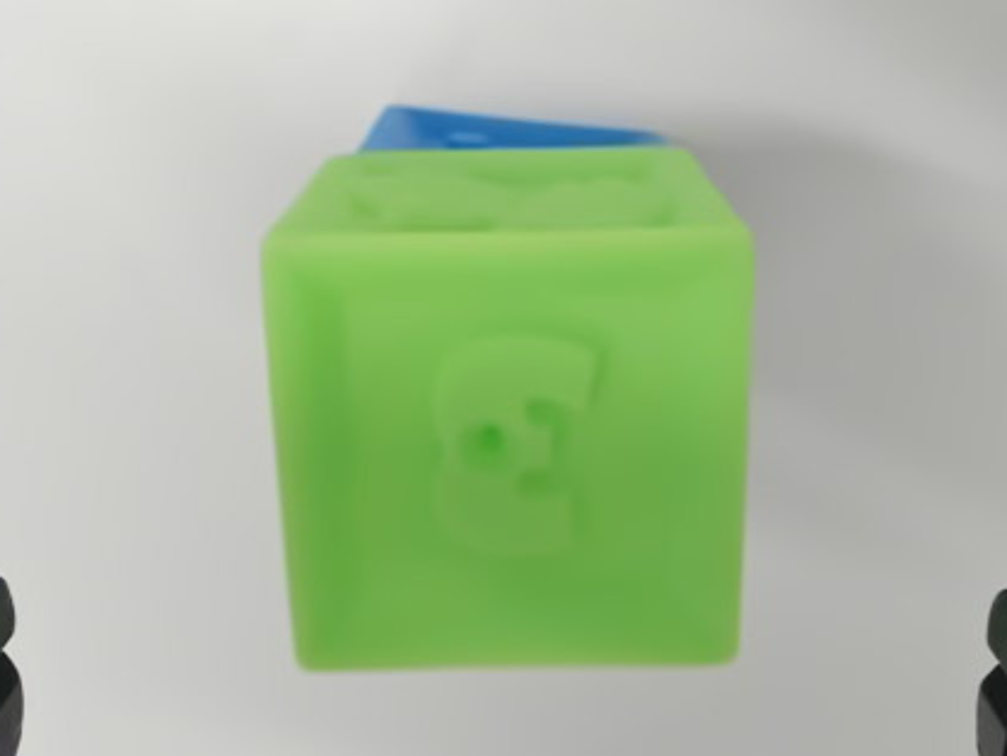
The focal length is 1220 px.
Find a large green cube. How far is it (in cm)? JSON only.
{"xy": [510, 332], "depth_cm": 13.9}
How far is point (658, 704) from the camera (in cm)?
27.3
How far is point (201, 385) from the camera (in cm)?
25.3
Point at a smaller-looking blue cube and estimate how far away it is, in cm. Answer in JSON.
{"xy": [406, 126], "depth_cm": 22.3}
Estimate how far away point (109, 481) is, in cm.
25.9
